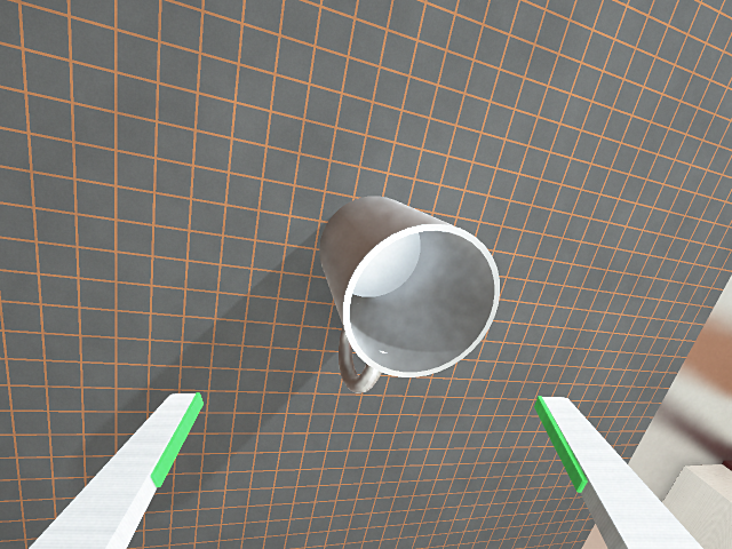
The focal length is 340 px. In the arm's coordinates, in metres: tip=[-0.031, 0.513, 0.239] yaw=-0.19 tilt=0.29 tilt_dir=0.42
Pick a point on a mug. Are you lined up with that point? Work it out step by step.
Mug: at (405, 289)
Spot straight below the gripper: (315, 249)
Gap right in the picture ≈ 0.065 m
Gap up in the picture ≈ -0.032 m
Picture right, in the arm's axes = (cos(yaw), sin(yaw)) = (cos(-0.19), sin(-0.19)) = (0.982, -0.189)
Picture up, in the arm's axes = (-sin(yaw), cos(yaw)) = (0.189, 0.982)
Move = gap right × picture right + gap up × picture up = 0.065 × (0.982, -0.189) + (-0.032) × (0.189, 0.982) = (0.058, -0.044) m
Goal = tip + move = (-0.031, 0.513) + (0.058, -0.044) = (0.027, 0.469) m
Distance to move = √(0.058² + (-0.044)²) = 0.073 m
Lined up (within 0.02 m)? 0.073 ≥ 0.02, so no
